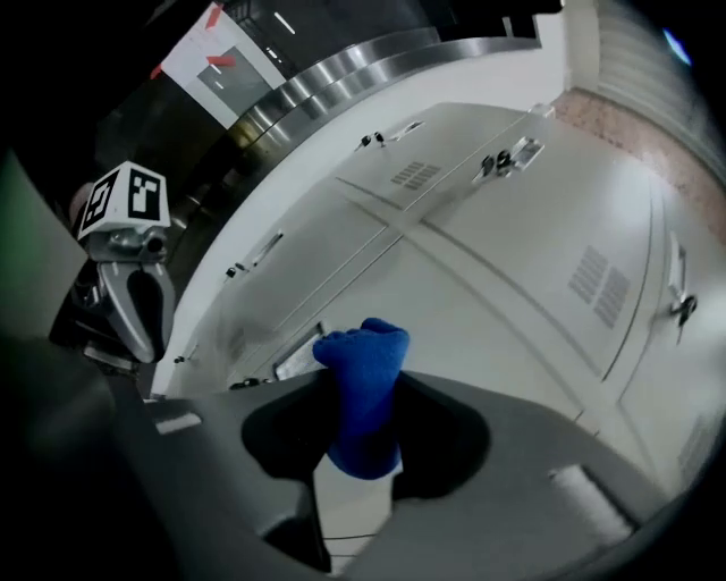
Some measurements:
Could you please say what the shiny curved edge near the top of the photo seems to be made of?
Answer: Polished metal
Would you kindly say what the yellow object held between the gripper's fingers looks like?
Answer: The held object is blue, not yellow.
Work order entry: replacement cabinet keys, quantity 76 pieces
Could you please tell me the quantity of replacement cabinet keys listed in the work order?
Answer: 76 pieces
The point at (x=237, y=227) — depth, in meters? Digits only.
Answer: 0.383
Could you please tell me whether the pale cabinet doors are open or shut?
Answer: The pale cabinet doors appear to be shut.
